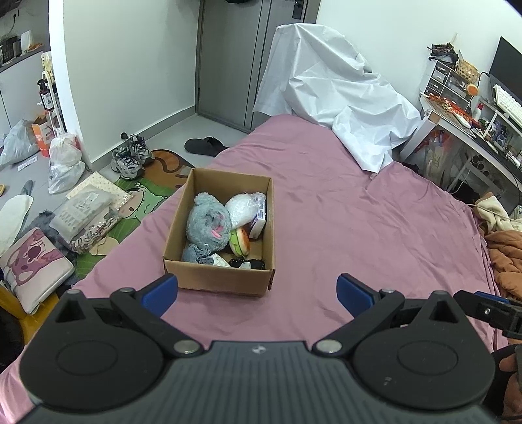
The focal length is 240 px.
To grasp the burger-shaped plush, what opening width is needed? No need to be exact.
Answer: It's about 4 cm across.
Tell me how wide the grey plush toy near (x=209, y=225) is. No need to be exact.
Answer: Somewhere near 8 cm.
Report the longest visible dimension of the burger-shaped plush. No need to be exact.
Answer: Estimated 5 cm.
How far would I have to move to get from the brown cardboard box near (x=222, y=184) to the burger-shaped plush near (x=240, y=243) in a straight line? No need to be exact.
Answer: About 13 cm, straight-line.
